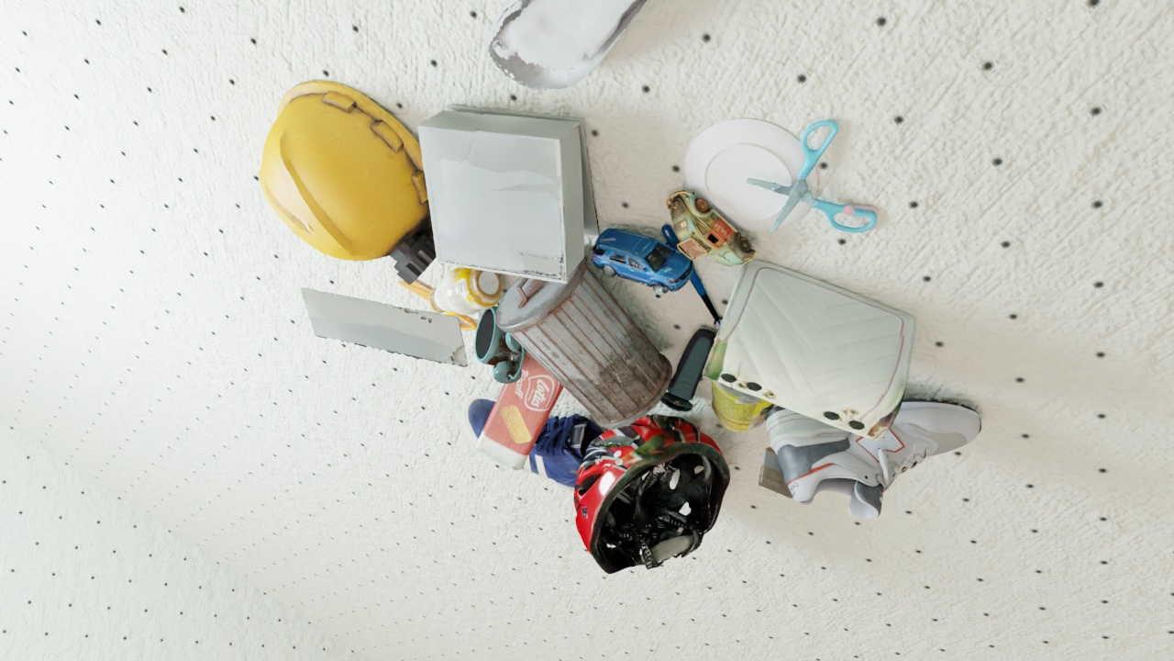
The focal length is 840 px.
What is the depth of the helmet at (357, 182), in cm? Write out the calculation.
Edges: (343, 84), (343, 259)
Real span parallel to the image plane: about 20.9 cm
Apparent span = 259 - 84 = 175 px
Distance = focal length * real span / apparent span = 840 * 20.9 / 175 = 100.3 cm
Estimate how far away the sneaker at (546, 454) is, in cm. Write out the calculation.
Edges: (469, 405), (585, 454)
Real span parallel to the image plane: about 18.7 cm
Apparent span = sqrt((585 - 469)^2 + (454 - 405)^2) = 126 px
Distance = focal length * real span / apparent span = 840 * 18.7 / 126 = 124.7 cm
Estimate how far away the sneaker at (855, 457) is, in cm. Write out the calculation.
Edges: (769, 441), (981, 428)
Real span parallel to the image plane: about 24.0 cm
Apparent span = sqrt((981 - 769)^2 + (441 - 428)^2) = 212 px
Distance = focal length * real span / apparent span = 840 * 24.0 / 212 = 95.1 cm
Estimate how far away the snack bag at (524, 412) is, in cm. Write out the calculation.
Edges: (543, 367), (495, 460)
Real span parallel to the image plane: about 14.6 cm
Apparent span = sqrt((543 - 495)^2 + (460 - 367)^2) = 105 px
Distance = focal length * real span / apparent span = 840 * 14.6 / 105 = 116.8 cm
